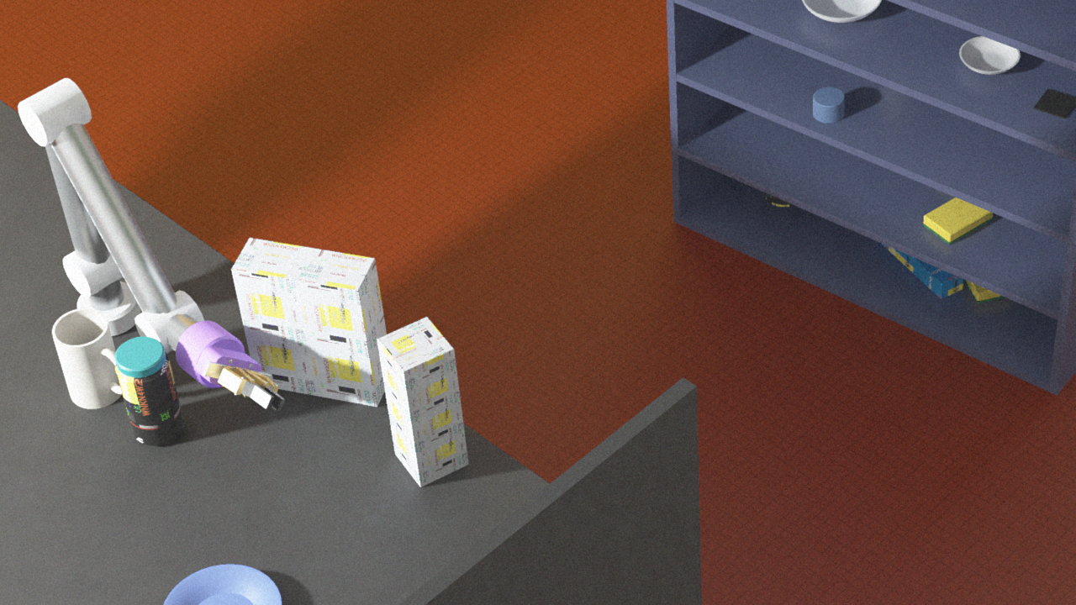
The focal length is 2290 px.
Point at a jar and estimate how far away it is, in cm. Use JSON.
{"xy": [149, 391], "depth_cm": 283.3}
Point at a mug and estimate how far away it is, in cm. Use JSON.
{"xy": [87, 357], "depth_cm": 290.0}
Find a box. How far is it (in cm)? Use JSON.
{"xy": [313, 319], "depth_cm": 285.2}
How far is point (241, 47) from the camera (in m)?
4.940
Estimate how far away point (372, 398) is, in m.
2.923
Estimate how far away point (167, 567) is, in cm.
276.0
